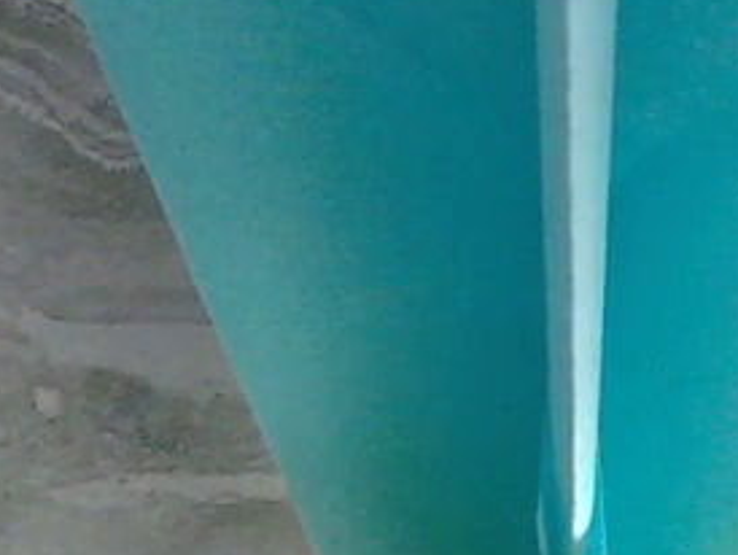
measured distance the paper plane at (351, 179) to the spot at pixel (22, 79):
33mm
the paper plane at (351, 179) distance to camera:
87mm
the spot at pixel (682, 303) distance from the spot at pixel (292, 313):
33mm
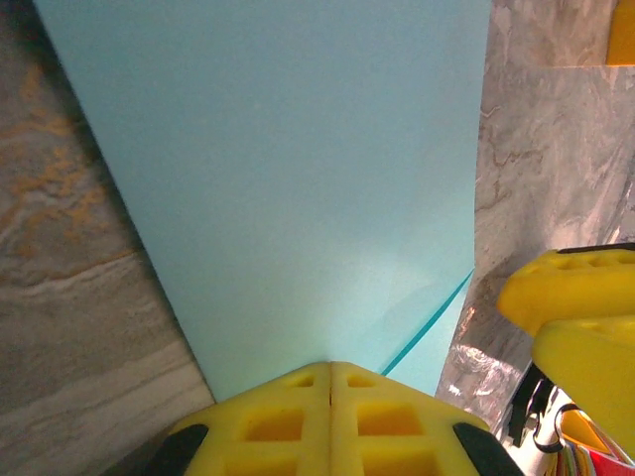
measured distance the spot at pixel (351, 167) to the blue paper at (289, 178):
17mm
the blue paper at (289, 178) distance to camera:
69mm
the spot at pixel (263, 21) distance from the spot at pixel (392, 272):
68mm
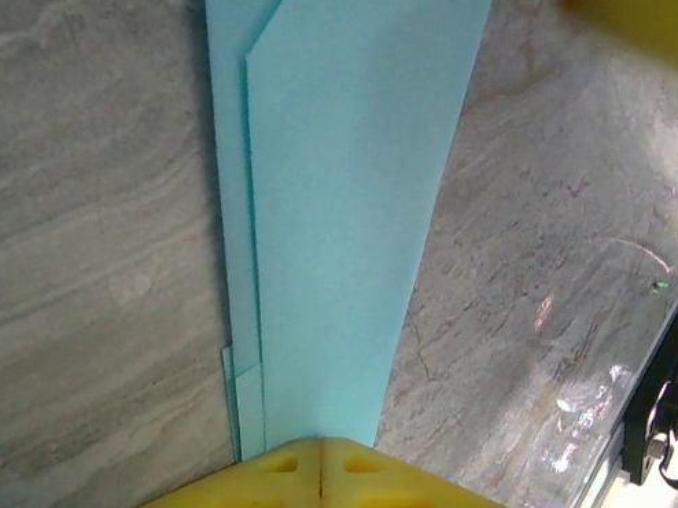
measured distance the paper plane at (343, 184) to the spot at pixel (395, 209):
15mm
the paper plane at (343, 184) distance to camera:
84mm
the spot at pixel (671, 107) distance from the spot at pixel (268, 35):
198mm
